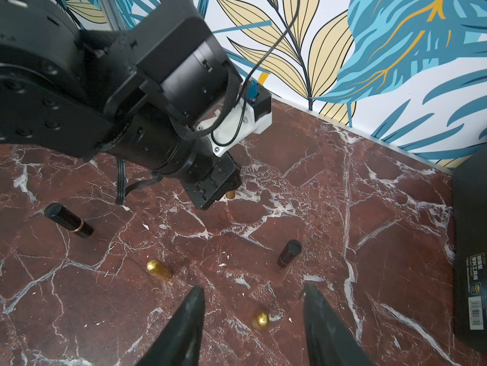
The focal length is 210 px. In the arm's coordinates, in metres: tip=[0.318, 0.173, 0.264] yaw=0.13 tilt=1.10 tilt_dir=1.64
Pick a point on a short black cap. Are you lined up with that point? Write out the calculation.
Short black cap: at (289, 253)
Going straight down, the gripper lands at: (234, 326)
Offset right in the image ≈ 0.066 m
Offset up in the image ≈ 0.073 m
Image right, in the arm's axes = (cos(yaw), sin(yaw)) = (cos(0.13), sin(0.13)) = (0.992, 0.130)
Image up, in the arm's axes = (-sin(yaw), cos(yaw)) = (-0.130, 0.992)
Move = offset right * image right + offset up * image up = 0.066 * (0.992, 0.130) + 0.073 * (-0.130, 0.992) = (0.056, 0.081) m
New position = tip + move = (0.318, 0.173) + (0.056, 0.081) = (0.374, 0.254) m
Length of the move = sqrt(0.056^2 + 0.081^2) = 0.098 m
Lined up (within 0.02 m)? 0.098 >= 0.02, so no
